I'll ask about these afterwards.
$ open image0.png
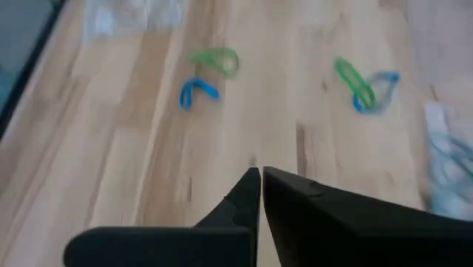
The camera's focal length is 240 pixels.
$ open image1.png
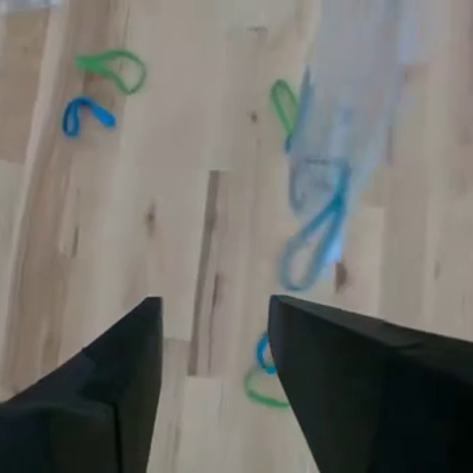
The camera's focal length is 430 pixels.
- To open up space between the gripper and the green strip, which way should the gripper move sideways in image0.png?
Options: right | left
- left
